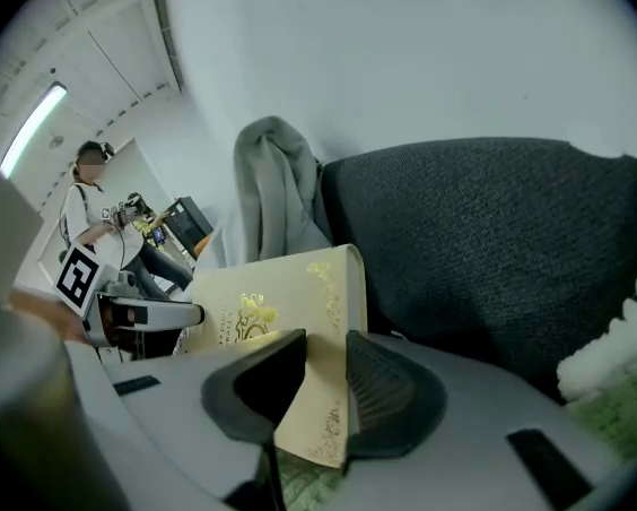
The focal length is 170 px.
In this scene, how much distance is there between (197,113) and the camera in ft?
6.324

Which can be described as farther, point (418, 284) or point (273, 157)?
point (273, 157)

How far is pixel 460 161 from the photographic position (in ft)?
0.389

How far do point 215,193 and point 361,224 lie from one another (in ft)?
10.141

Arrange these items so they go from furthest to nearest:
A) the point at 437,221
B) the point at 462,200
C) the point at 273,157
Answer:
the point at 273,157
the point at 437,221
the point at 462,200

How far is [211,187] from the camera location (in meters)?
2.490

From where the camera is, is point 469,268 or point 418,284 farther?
point 418,284

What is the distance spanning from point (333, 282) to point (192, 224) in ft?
8.587

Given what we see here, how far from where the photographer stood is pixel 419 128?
0.156 m

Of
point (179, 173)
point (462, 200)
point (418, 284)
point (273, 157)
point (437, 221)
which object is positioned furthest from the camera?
point (179, 173)

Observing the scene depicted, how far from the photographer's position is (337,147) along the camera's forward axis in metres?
0.302

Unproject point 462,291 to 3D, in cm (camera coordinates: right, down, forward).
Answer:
(16.2, 4.2, 15.5)

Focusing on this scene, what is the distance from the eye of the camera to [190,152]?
7.053 feet

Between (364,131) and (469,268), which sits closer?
(469,268)

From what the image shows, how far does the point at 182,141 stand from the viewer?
203.3 centimetres

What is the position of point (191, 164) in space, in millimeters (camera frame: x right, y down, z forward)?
(-2101, -1460, 2235)

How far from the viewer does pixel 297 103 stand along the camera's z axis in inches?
11.86

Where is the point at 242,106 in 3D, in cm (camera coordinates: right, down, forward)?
(-33.2, -62.2, 54.7)

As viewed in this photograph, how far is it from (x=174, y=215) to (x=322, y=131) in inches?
100.23

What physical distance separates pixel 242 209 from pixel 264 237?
0.062 metres

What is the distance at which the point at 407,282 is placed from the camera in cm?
21.6

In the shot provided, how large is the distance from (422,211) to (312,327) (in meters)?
0.165

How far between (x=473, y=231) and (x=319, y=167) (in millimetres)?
270
